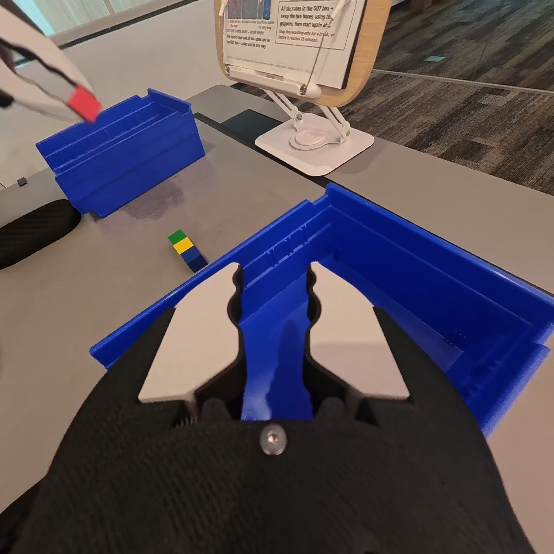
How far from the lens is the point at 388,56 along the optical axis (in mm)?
2592

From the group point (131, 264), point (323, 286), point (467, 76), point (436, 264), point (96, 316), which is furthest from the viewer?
point (467, 76)

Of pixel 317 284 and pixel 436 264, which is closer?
pixel 317 284

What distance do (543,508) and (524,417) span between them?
0.196 ft

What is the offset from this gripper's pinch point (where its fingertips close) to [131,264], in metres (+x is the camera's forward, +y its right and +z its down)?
(0.243, -0.243, -0.015)

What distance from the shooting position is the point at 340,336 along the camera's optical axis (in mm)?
81

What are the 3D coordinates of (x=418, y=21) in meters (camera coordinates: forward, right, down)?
(3.086, 1.879, -3.396)

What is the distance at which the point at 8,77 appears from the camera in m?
0.240

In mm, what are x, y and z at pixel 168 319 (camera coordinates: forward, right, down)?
(88, -41, 16)

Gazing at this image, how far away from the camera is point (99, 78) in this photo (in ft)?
6.885

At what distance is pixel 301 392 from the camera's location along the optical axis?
23.8cm

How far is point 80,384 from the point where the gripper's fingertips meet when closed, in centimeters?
31.2

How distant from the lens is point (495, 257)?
0.284 meters

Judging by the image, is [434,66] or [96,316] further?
[434,66]

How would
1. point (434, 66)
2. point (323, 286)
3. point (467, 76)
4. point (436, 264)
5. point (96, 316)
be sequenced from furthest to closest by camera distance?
point (434, 66), point (467, 76), point (96, 316), point (436, 264), point (323, 286)

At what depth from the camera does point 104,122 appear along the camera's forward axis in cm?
54.0

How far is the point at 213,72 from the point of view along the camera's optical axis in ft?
8.567

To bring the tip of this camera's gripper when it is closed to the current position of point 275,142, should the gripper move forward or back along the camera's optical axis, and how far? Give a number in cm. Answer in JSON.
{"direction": "forward", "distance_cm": 37.2}

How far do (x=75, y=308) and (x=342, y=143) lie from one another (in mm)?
555

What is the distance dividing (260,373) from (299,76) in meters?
0.395

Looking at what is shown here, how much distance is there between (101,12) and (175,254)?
297.4 cm

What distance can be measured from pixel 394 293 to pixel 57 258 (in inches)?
22.33

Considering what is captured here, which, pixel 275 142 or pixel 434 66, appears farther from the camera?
pixel 434 66

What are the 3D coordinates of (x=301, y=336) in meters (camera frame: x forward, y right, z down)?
(0.270, 0.029, 0.069)

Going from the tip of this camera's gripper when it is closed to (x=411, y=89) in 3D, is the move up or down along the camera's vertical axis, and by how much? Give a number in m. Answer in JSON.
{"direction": "up", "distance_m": 1.660}

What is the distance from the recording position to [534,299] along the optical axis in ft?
0.519

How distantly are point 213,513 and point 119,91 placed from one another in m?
3.210
